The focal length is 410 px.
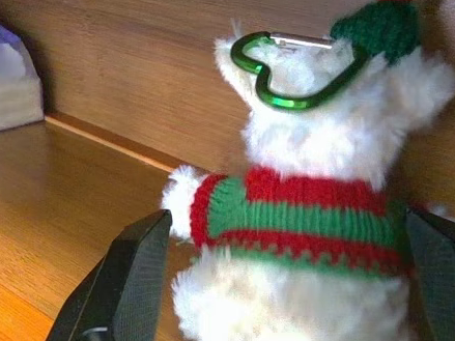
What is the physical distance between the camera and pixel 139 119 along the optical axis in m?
0.300

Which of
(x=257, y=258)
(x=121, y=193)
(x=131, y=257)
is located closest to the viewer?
(x=131, y=257)

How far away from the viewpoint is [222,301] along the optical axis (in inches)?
4.96

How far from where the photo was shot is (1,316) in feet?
0.506

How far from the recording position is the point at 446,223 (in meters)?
0.097

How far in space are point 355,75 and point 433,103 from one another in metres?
0.035

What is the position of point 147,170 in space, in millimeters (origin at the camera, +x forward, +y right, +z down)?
(276, -53, 0)

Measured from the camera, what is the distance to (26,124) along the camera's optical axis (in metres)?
0.332

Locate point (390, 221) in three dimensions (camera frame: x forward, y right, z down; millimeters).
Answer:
(124, 51, 16)

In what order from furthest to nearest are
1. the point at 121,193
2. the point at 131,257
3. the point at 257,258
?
the point at 121,193, the point at 257,258, the point at 131,257

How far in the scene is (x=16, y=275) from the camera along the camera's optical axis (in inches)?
6.91

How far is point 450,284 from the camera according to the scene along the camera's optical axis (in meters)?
0.083

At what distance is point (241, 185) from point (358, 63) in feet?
0.183

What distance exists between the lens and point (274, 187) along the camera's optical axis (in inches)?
5.21

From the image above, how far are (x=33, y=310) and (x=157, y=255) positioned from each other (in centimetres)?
8.6

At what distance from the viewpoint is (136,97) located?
29.4 centimetres

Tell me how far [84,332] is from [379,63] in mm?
114

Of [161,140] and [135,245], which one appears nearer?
[135,245]

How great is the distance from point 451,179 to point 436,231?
10.9 centimetres

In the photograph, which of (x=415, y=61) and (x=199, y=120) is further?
(x=199, y=120)

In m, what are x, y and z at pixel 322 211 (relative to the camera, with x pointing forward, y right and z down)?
(0.124, 0.029, 0.012)

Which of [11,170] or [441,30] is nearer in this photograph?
[441,30]

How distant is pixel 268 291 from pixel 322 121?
55 mm
